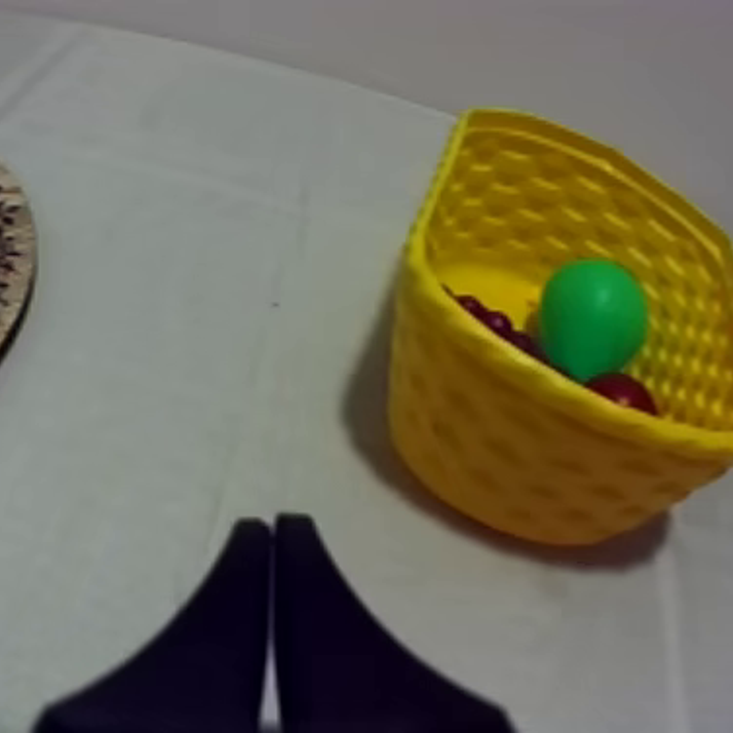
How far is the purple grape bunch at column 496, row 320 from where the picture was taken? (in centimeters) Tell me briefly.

Looks like 36.7 cm.

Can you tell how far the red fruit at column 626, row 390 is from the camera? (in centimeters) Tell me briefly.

36.9 cm.

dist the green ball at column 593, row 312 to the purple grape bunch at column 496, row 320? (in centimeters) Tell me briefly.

Just about 6.1 cm.

